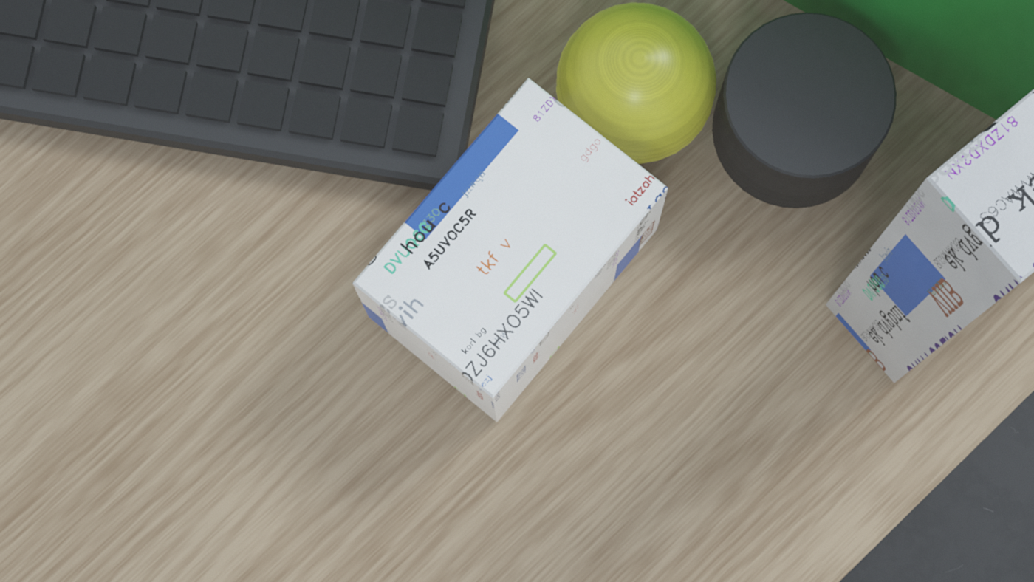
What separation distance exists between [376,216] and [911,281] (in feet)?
0.678

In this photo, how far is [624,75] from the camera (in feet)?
2.079

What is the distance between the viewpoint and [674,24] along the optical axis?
64.4 centimetres

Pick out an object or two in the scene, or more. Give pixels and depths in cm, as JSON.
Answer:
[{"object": "box", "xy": [512, 249], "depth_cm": 61.6}]

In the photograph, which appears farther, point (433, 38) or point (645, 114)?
point (433, 38)

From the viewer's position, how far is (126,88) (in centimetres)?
67.5

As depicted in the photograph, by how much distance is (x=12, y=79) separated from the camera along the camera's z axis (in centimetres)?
67.7

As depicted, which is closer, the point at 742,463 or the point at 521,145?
the point at 521,145

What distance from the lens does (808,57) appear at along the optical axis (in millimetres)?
646

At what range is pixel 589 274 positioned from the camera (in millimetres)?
614

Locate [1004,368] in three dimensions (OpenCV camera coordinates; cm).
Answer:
(17.5, 2.8, 66.9)

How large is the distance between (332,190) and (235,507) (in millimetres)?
120

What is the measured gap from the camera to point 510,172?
621 mm

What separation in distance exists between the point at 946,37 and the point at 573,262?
155 mm

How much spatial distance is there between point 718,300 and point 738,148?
5.9 cm

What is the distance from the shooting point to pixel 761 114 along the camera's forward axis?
642mm

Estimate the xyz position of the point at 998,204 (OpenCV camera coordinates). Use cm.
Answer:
(12.8, -2.3, 49.6)
